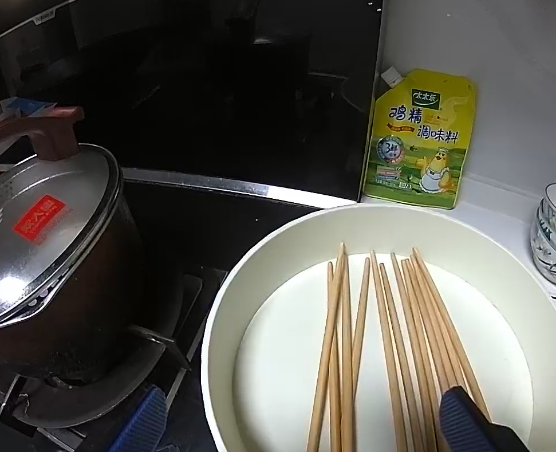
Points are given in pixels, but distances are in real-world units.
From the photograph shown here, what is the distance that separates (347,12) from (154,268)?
0.302 m

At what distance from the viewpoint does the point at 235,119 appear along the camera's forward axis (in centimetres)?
41.0

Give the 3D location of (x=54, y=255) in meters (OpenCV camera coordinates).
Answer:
(-0.134, 0.011, 0.179)

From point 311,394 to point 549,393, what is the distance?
8.08 inches

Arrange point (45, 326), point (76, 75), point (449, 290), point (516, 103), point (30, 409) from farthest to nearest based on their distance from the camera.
point (76, 75) → point (516, 103) → point (449, 290) → point (30, 409) → point (45, 326)

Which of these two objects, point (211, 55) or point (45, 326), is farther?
point (211, 55)

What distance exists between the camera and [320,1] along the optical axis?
0.287 m

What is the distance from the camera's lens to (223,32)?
340 millimetres

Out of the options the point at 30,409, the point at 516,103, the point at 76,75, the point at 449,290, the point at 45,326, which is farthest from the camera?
the point at 76,75

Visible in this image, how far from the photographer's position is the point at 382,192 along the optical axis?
1.464ft

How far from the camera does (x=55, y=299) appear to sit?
17.8 cm

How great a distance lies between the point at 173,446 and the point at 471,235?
322mm

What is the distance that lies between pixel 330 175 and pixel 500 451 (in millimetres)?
380

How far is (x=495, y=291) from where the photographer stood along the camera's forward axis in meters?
0.288

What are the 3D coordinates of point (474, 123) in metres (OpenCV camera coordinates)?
(0.244, -0.142, 0.384)

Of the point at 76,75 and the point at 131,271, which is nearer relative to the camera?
the point at 131,271

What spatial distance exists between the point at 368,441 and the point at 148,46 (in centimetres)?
47.6

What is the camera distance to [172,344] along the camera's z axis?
24.6 cm

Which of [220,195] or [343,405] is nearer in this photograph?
[343,405]

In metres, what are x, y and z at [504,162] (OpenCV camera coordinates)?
(0.299, -0.099, 0.397)

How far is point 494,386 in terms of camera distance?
0.765 feet

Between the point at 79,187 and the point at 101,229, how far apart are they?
0.144 feet

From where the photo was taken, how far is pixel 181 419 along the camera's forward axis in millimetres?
248
